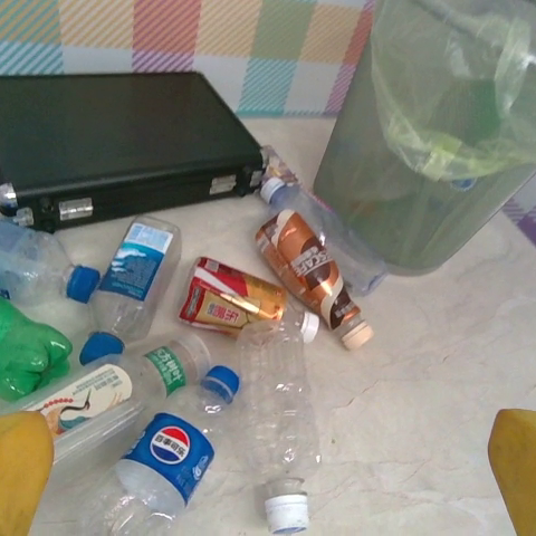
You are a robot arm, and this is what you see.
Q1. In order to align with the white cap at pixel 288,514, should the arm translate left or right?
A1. right

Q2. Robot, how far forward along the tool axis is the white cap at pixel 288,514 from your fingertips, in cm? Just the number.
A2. 13.0

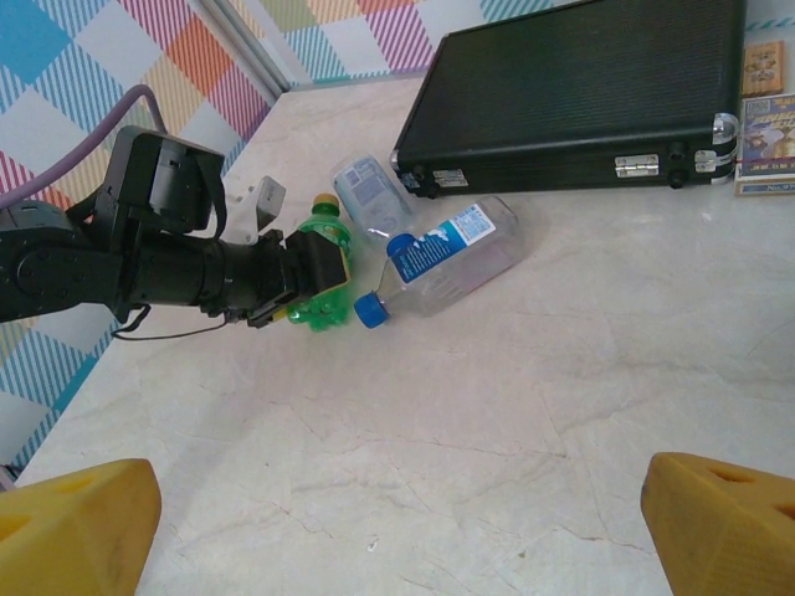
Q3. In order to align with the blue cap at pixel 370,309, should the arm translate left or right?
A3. left

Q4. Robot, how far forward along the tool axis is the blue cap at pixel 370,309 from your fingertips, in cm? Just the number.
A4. 32.0

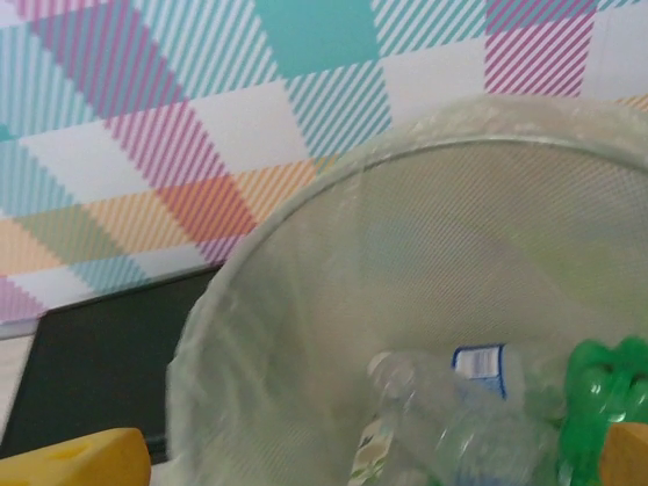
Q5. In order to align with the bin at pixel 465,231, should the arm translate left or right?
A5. right

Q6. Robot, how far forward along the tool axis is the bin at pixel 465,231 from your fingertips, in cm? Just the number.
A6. 22.4

